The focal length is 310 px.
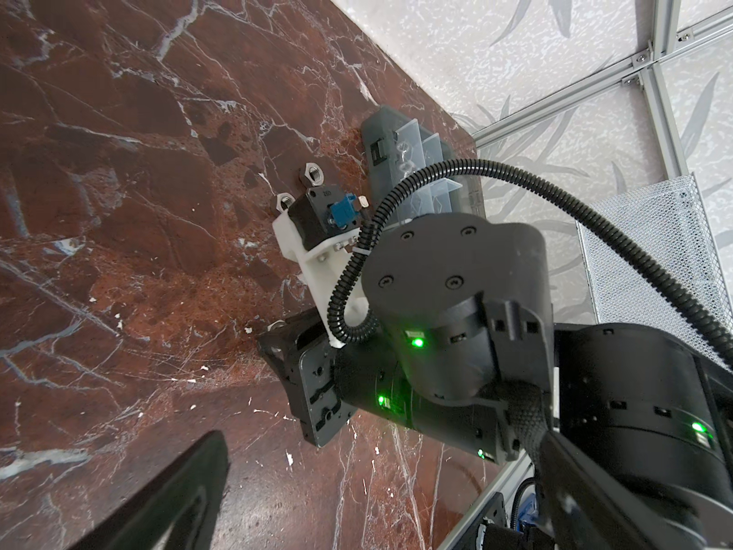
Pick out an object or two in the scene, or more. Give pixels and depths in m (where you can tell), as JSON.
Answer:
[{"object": "paler hex nut", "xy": [284, 203]}, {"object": "dark hex nut", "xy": [313, 174], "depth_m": 0.350}]

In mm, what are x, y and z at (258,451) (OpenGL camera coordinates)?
(-88, -136, -262)

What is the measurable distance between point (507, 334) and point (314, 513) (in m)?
0.279

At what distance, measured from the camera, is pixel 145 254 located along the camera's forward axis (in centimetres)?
22.8

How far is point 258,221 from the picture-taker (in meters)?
0.297

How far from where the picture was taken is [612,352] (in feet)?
0.449

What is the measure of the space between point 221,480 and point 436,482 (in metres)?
0.423

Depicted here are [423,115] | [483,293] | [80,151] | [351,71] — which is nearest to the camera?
[483,293]

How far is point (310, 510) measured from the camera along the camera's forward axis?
28.6cm

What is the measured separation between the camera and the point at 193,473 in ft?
0.263

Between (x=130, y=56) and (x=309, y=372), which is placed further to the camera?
(x=130, y=56)

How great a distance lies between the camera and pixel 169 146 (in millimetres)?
250

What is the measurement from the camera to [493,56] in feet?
1.940

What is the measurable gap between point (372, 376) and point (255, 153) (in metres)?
0.232

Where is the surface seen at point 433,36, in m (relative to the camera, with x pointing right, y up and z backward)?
(0.122, 0.400, -0.544)

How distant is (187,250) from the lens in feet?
0.813

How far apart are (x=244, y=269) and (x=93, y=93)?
14.7 cm

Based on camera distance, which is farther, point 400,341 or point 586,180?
point 586,180
